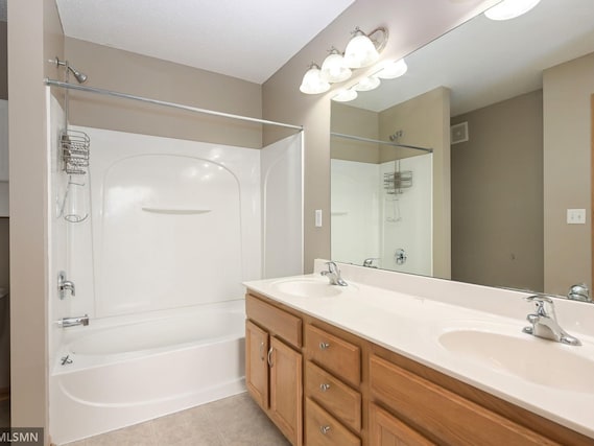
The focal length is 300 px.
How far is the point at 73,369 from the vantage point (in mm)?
1753

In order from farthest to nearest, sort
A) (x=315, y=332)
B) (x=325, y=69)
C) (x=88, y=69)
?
(x=88, y=69)
(x=325, y=69)
(x=315, y=332)

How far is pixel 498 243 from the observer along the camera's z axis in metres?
1.20

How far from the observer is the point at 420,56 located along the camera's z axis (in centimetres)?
149

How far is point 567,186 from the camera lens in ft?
3.25

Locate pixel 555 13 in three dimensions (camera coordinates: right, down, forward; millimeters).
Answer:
(897, -726, 1019)

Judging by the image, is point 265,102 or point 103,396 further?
point 265,102

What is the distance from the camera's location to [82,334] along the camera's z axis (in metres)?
2.21

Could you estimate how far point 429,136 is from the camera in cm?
146

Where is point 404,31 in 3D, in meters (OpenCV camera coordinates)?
(0.56, -0.99, 1.55)

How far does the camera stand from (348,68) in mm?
1827

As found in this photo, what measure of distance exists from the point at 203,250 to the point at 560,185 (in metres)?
2.52

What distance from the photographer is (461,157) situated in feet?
4.35

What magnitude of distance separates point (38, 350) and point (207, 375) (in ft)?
3.08

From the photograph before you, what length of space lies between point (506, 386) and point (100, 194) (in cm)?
269

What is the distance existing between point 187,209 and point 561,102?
2.56m

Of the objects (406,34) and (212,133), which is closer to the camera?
(406,34)

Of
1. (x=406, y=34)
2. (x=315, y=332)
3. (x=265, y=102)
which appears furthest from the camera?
(x=265, y=102)

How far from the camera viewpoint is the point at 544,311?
939mm

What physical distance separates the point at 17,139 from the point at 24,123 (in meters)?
0.08

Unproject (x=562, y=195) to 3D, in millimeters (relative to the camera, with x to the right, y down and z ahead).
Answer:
(909, -93, 1006)

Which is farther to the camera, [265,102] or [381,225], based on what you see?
[265,102]

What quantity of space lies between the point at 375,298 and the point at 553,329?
2.36 feet
